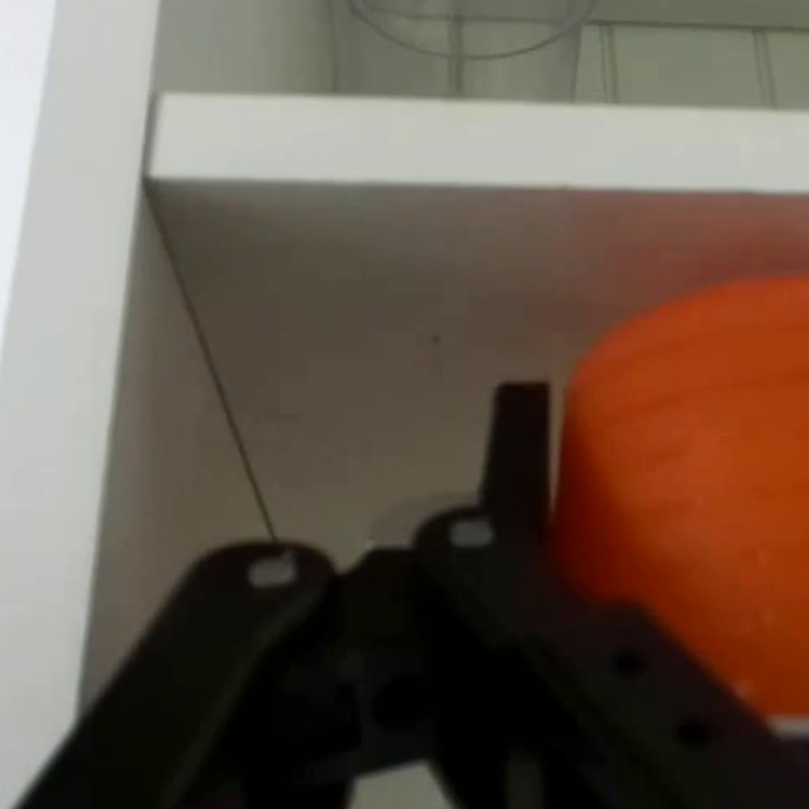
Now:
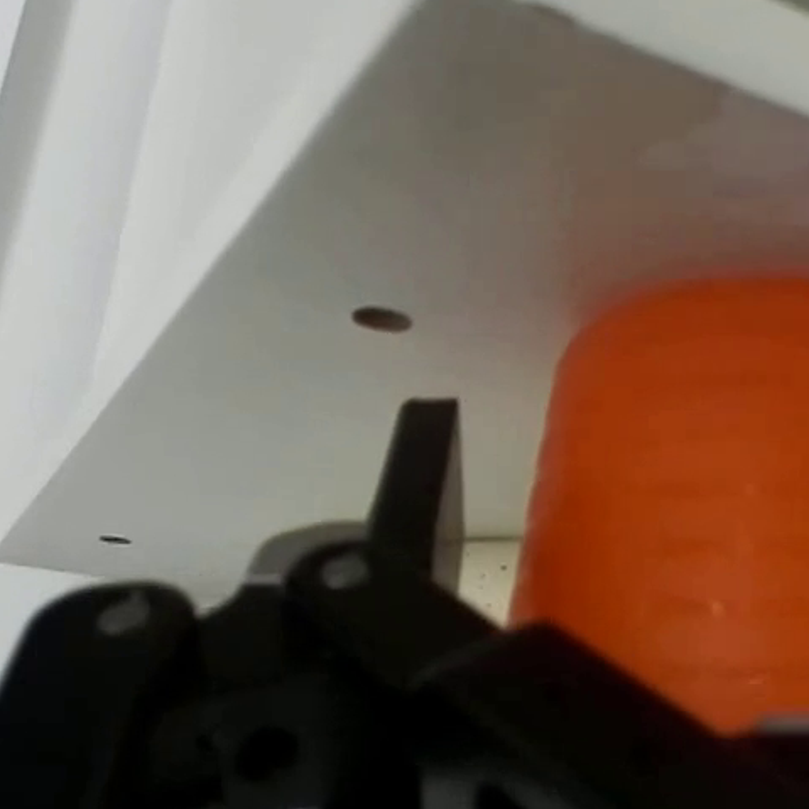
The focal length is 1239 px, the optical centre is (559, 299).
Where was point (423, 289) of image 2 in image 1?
moved
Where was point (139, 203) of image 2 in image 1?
out of view
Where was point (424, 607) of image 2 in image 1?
on the gripper
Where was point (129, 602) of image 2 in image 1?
on the gripper
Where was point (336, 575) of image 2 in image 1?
on the gripper
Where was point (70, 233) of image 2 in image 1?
out of view
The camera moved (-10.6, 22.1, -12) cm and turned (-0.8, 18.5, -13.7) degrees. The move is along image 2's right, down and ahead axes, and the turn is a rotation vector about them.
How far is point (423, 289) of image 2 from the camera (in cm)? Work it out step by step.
Match in image 1: it moved, so can't triangulate
Depth by eye ≈ 16.4 cm
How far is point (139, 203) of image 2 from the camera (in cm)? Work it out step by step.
Match in image 1: out of view, so can't triangulate
Depth by eye ≈ 39.2 cm
